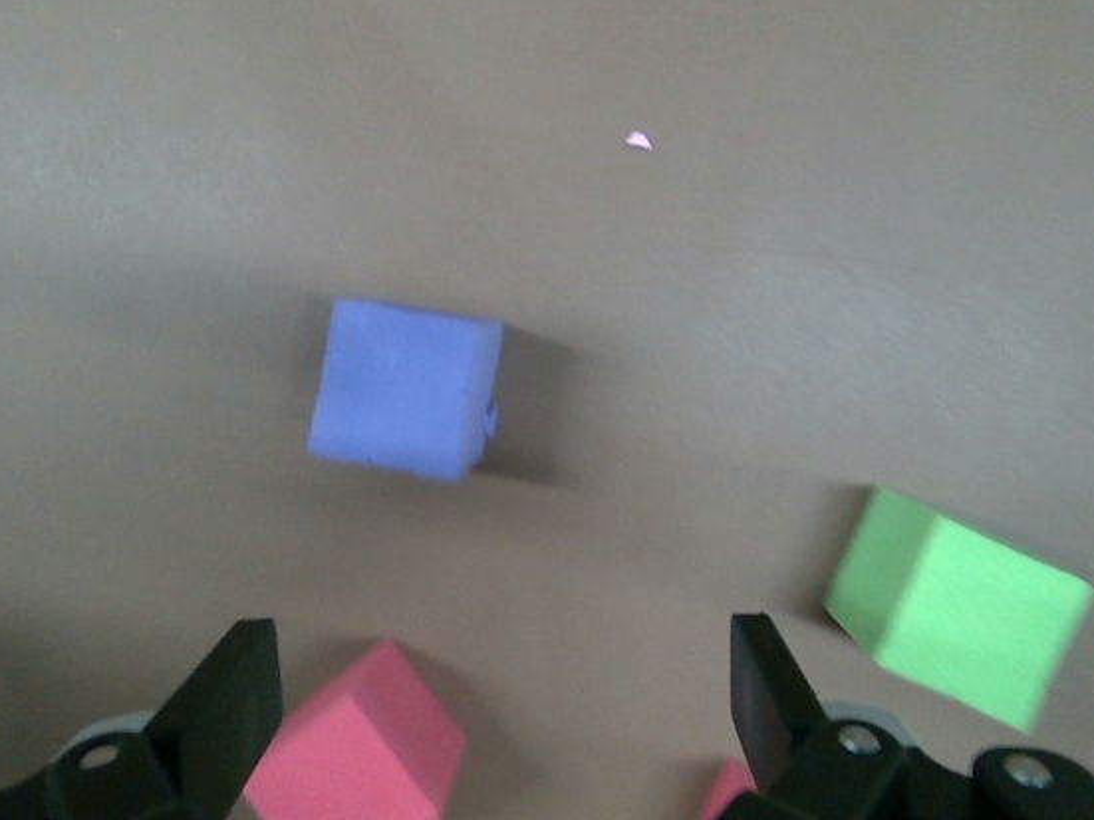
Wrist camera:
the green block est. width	6.0 cm.
